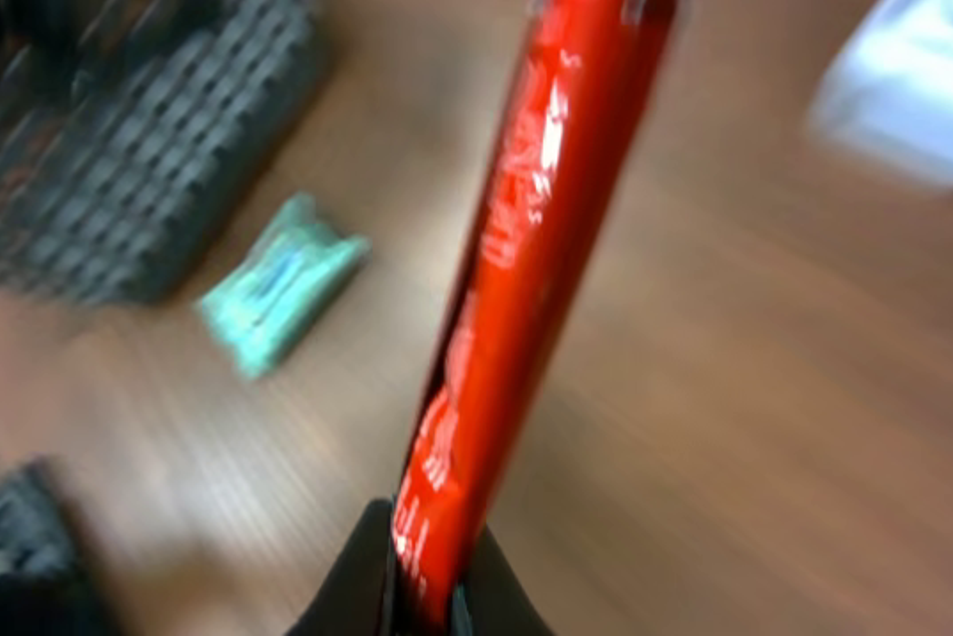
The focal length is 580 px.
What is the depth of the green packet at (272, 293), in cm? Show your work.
Physical size ~ 12.5 cm
Endpoints: (227, 345), (330, 227)
Size in pixels = sqrt((330 - 227)**2 + (345 - 227)**2) = 157 px
Distance from the camera = focal length * physical size / size in pixels = 580 * 12.5 / 157 = 46.2 cm
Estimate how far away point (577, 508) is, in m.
0.34
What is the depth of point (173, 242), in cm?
50.5
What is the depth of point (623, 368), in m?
0.36
